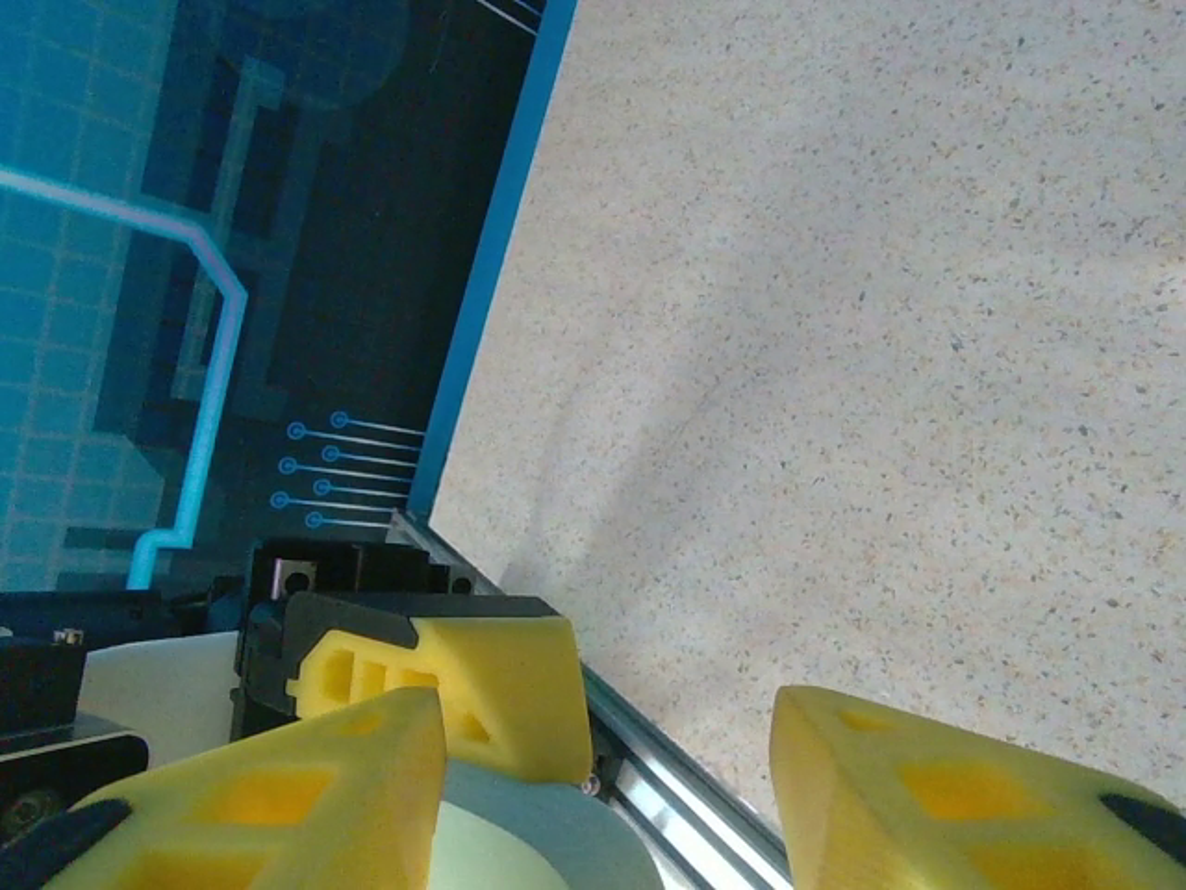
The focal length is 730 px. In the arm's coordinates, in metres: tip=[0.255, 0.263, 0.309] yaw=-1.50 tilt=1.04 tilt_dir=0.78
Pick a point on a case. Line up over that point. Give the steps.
Case: pixel (538, 839)
Where the gripper would land: (1162, 663)
Gap right in the picture ≈ -0.017 m
Gap up in the picture ≈ -0.018 m
Picture right, in the arm's axes = (cos(yaw), sin(yaw)) = (cos(-1.50), sin(-1.50)) = (0.071, -0.997)
Picture up, in the arm's axes = (-sin(yaw), cos(yaw)) = (0.997, 0.071)
Move = gap right × picture right + gap up × picture up = -0.017 × (0.071, -0.997) + (-0.018) × (0.997, 0.071) = (-0.019, 0.016) m
Target = tip + move = (0.255, 0.263) + (-0.019, 0.016) = (0.236, 0.279) m
Length of the move = √((-0.019)² + 0.016²) = 0.025 m
Lined up before the move (within 0.02 m)? 0.025 ≥ 0.02, so no
